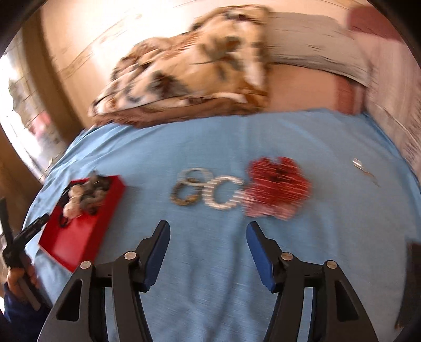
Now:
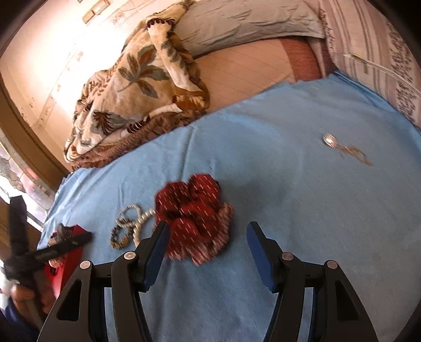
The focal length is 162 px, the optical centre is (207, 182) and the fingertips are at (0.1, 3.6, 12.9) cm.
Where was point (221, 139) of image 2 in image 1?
[281, 137]
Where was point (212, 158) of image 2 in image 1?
[274, 149]
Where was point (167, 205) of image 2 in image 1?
[271, 171]
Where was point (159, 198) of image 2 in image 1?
[258, 165]
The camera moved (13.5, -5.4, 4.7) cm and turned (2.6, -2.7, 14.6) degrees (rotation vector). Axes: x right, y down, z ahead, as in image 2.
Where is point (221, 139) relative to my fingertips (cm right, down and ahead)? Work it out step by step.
Same point in image 1: (281, 137)
Lens distortion: too large to triangulate
Depth by eye ≈ 28.9 cm
Right of the camera ≈ 2.6 cm
Down from the camera ≈ -7.9 cm
From the fingertips = (right, down, depth) − fingertips = (2.6, -7.9, 28.9) − (0.1, 3.6, 12.9) = (2.5, -11.5, 16.0) cm
Between the fingers? no
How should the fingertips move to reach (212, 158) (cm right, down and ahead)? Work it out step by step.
Same point in image 1: (274, 149)
Lens distortion: too large to triangulate
Depth by eye ≈ 26.4 cm
Right of the camera = (x − centre x) × depth ÷ focal length = (212 − 207) × 26.4 ÷ 162 = 0.8 cm
Down from the camera = (y − centre y) × depth ÷ focal length = (158 − 182) × 26.4 ÷ 162 = -3.9 cm
From the fingertips = (right, down, depth) − fingertips = (0.8, -3.9, 26.4) − (0.1, 3.6, 12.9) = (0.7, -7.5, 13.5) cm
Between the fingers? no
